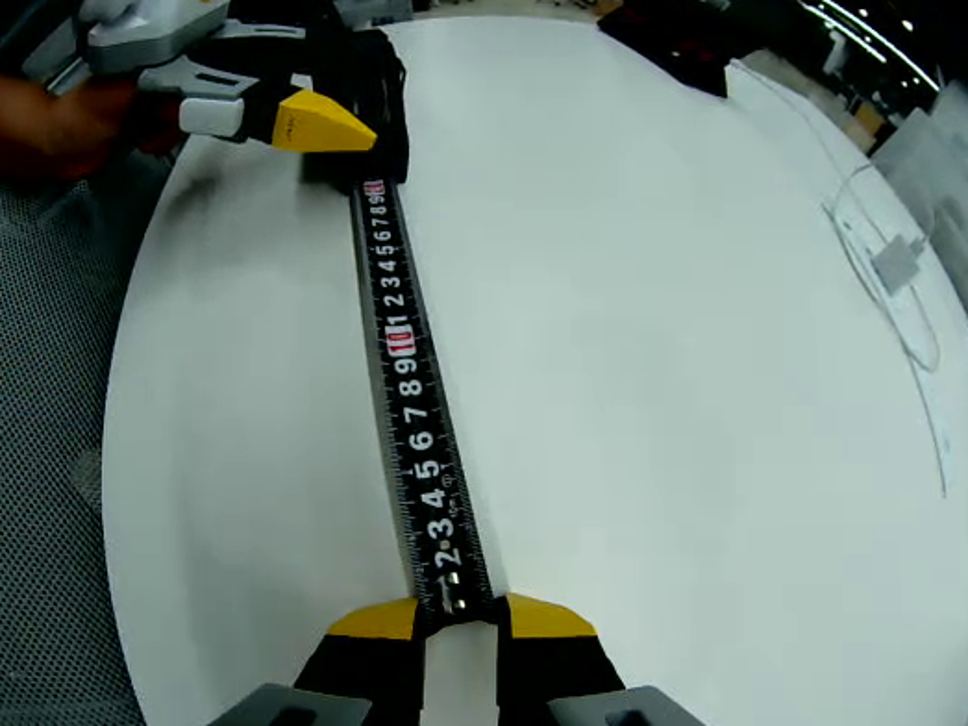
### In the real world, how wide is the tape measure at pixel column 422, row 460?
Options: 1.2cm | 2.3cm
2.3cm

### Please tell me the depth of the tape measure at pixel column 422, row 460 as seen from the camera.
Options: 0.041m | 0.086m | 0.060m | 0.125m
0.125m

